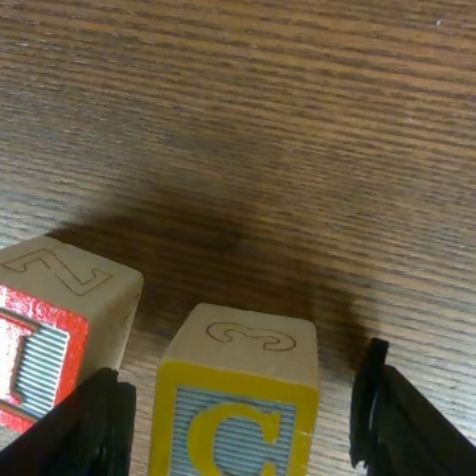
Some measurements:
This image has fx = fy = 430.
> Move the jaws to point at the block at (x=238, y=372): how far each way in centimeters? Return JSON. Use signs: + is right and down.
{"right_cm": 0.4, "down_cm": -1.8}
